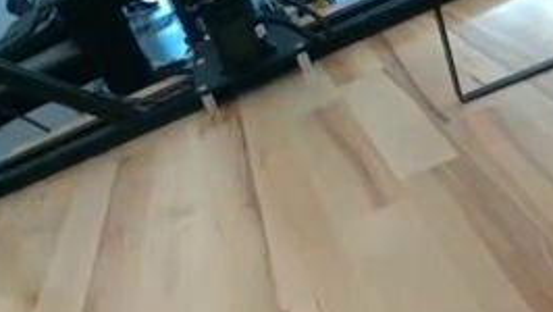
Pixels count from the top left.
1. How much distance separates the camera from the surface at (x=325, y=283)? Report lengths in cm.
39 cm
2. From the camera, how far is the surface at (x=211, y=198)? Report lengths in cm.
54 cm
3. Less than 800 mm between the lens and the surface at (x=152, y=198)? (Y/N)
Y
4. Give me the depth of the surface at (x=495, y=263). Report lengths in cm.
35 cm
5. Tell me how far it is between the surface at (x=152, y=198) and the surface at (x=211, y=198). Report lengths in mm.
71 mm
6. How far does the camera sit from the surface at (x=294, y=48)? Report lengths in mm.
735 mm
